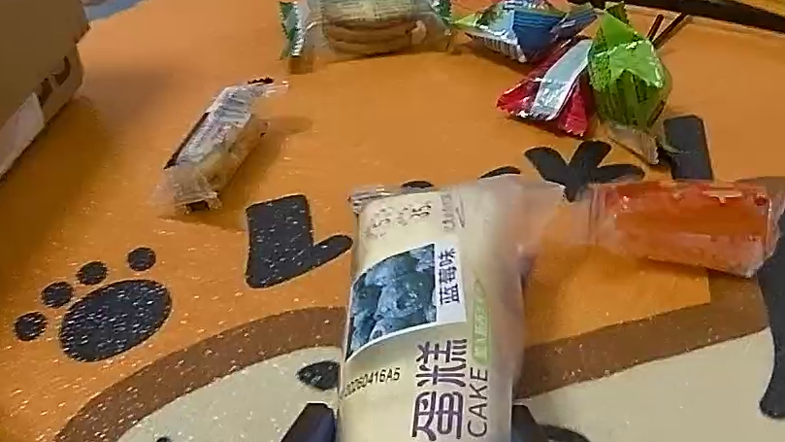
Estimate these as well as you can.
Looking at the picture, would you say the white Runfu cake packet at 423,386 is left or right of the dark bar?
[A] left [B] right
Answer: [B] right
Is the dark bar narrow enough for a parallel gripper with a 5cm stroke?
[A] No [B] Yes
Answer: [B] Yes
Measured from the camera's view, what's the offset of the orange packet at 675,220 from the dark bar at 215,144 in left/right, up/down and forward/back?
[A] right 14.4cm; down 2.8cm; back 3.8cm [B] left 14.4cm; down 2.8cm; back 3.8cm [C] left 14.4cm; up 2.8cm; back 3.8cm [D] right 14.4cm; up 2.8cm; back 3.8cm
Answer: [A] right 14.4cm; down 2.8cm; back 3.8cm
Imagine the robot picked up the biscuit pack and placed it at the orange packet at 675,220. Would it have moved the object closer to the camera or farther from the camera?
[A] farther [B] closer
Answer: [B] closer
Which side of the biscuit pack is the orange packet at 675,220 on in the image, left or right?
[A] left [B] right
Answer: [B] right
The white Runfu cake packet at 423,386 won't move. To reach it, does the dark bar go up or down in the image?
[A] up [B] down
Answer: [B] down
